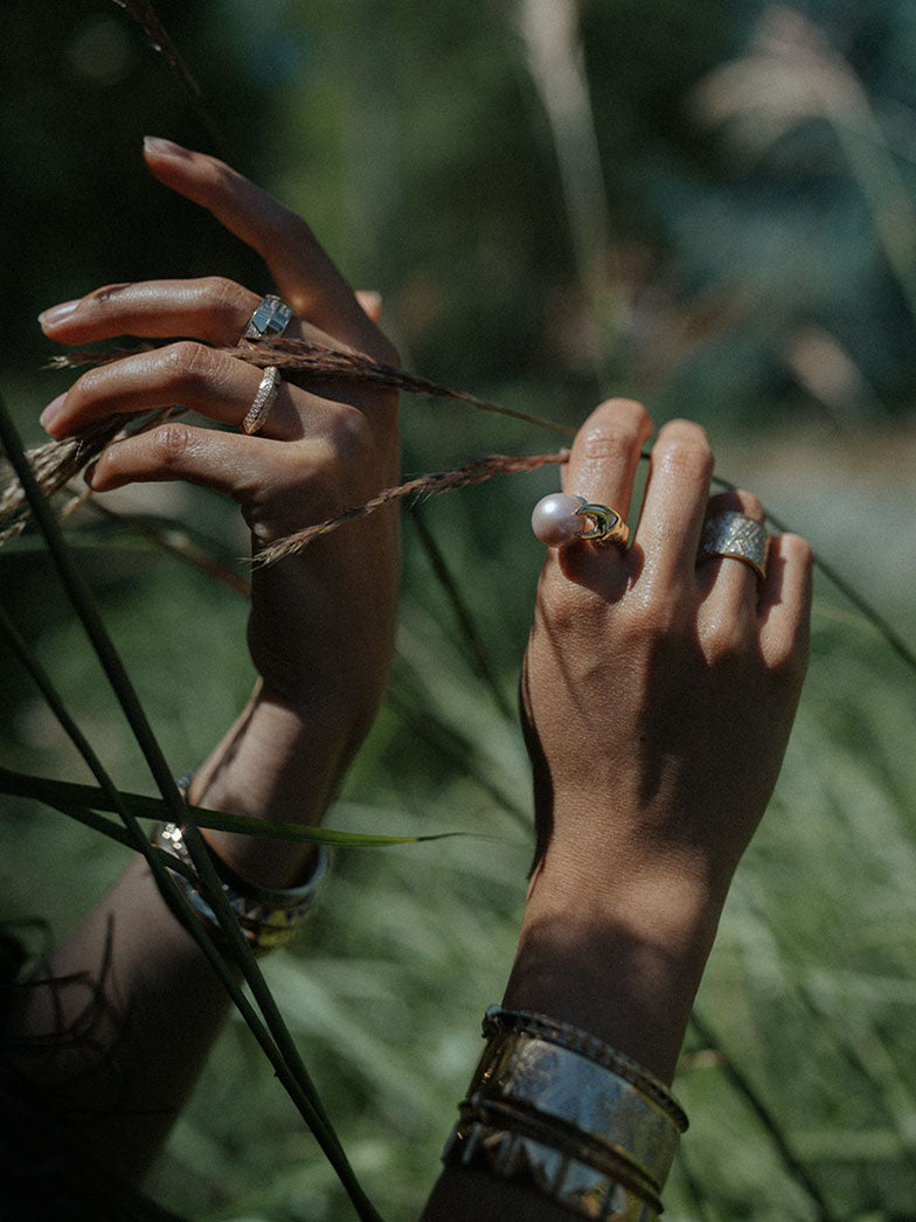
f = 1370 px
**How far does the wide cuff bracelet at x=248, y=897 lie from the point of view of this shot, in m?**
0.420

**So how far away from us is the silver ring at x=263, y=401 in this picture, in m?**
0.382

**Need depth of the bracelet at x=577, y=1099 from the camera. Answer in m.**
0.325

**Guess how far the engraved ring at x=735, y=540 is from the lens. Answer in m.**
0.383

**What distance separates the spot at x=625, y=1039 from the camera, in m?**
0.336

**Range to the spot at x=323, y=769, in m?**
0.434

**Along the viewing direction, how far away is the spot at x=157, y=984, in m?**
0.432

